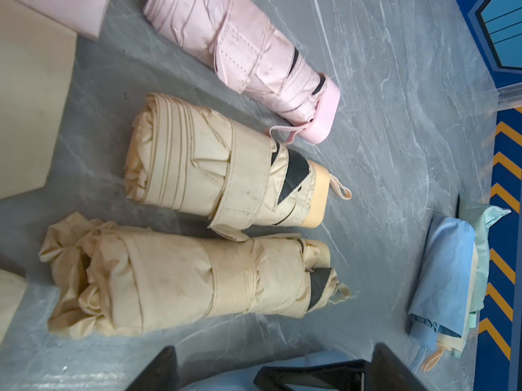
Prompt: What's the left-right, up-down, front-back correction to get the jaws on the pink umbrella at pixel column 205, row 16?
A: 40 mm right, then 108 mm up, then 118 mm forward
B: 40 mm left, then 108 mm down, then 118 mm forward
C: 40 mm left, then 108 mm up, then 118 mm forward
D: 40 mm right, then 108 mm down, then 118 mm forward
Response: C

